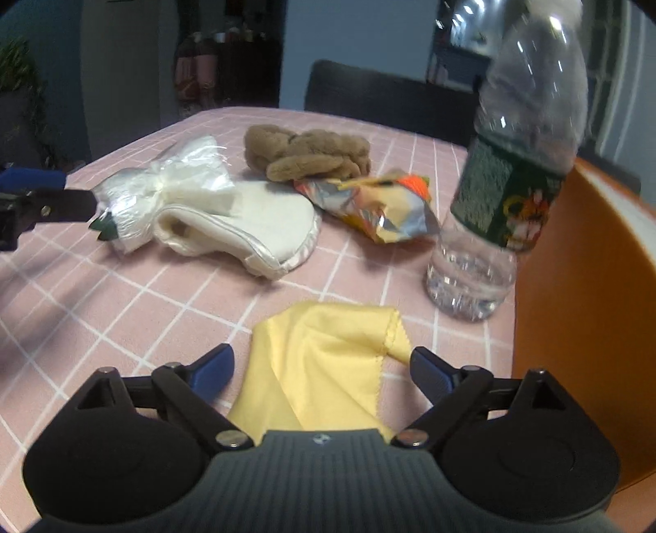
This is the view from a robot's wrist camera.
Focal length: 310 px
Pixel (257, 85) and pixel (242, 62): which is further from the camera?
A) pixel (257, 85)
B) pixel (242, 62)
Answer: A
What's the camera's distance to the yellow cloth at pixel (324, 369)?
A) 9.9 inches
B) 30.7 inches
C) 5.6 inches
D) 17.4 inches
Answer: C
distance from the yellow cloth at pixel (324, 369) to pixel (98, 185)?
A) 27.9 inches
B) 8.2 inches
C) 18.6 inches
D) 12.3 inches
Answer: B
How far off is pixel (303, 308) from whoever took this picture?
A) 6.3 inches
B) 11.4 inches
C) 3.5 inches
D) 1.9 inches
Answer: A
